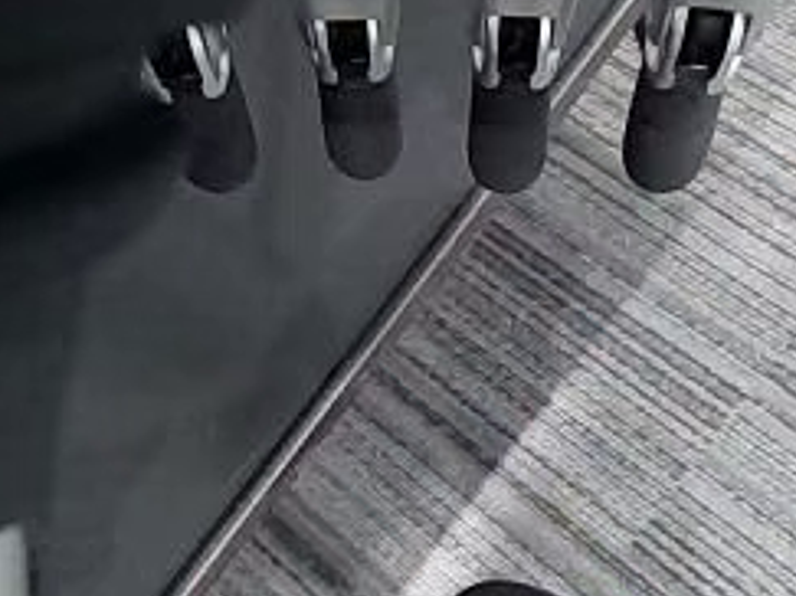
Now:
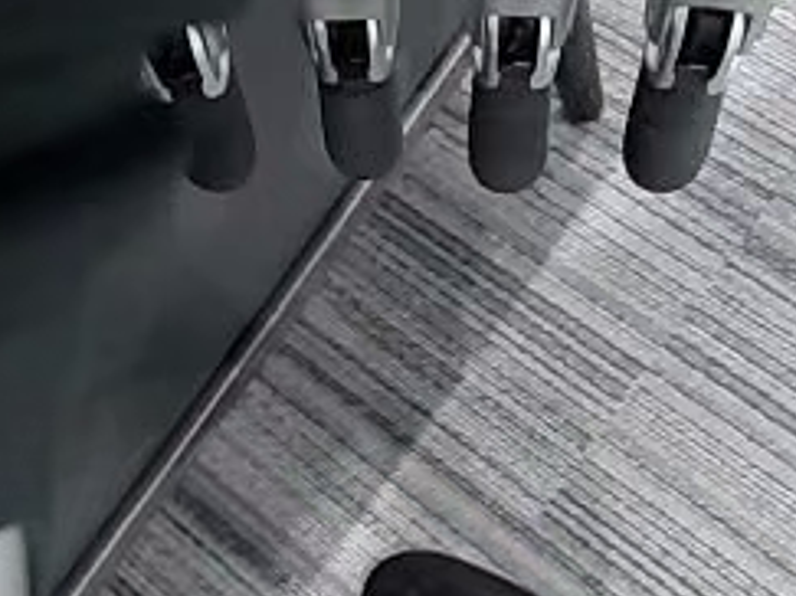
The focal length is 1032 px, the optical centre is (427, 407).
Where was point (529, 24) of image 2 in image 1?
on the gripper
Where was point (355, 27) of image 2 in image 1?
on the gripper
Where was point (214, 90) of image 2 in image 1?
on the gripper
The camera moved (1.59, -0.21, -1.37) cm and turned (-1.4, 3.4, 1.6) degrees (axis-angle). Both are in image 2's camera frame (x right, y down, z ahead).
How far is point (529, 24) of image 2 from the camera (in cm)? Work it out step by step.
Same point in image 1: it moves with the camera, so can't triangulate
Depth ≈ 15.6 cm
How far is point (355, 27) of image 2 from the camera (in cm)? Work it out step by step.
Same point in image 1: it moves with the camera, so can't triangulate
Depth ≈ 15.2 cm
